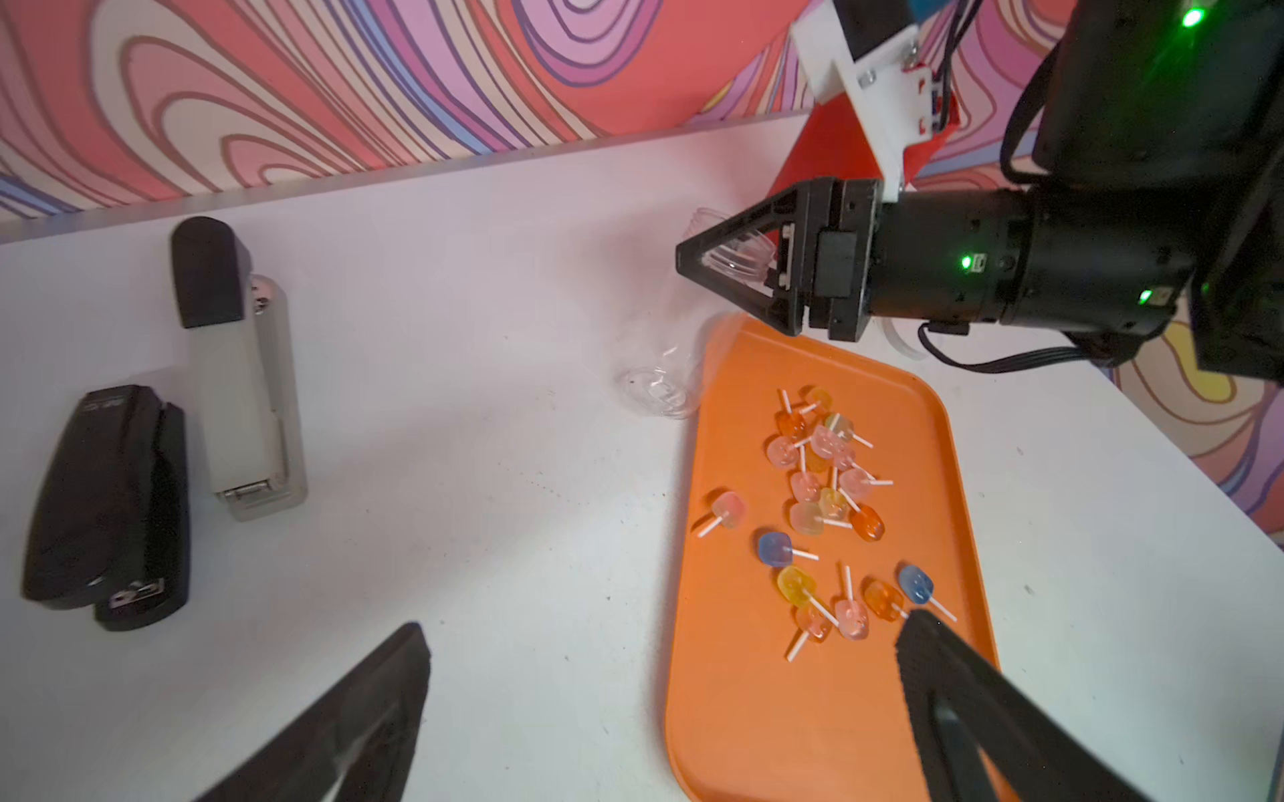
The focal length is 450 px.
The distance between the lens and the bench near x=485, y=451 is 0.283 m.
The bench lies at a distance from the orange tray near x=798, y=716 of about 0.234 m.
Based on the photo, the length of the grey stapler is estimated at 0.151 m.
